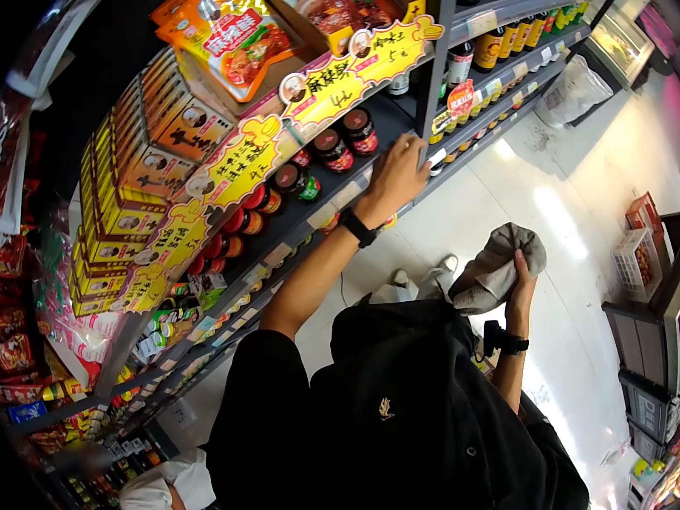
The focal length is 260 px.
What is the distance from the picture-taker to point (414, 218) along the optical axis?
1410mm

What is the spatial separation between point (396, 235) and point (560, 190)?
46.00 inches

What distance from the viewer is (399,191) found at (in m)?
0.374

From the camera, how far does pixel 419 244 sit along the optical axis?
143.0 centimetres

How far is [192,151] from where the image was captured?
22.6cm

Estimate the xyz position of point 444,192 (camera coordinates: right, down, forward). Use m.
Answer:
(0.583, -0.352, 1.357)

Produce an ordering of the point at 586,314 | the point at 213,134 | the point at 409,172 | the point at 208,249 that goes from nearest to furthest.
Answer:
1. the point at 213,134
2. the point at 409,172
3. the point at 208,249
4. the point at 586,314

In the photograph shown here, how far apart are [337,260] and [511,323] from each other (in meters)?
0.341

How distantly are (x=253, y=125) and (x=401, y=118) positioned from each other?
0.471m

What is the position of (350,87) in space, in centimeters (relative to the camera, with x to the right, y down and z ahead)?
(0.8, -20.5, 27.3)

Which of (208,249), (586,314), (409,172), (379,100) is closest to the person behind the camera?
(409,172)

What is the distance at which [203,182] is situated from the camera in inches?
10.48

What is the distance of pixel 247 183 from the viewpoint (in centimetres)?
31.2

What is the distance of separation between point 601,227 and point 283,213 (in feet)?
6.346

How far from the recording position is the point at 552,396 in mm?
1231

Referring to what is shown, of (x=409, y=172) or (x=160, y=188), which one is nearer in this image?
(x=160, y=188)

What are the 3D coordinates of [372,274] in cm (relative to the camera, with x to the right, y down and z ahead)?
(18.3, 10.9, 145.2)

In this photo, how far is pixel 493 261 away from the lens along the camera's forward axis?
17.41 inches

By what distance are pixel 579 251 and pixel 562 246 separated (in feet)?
0.538

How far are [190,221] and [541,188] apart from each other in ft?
5.873

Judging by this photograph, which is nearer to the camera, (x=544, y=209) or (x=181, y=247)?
(x=181, y=247)

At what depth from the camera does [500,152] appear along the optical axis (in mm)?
1333

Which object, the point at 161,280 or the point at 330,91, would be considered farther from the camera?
the point at 161,280
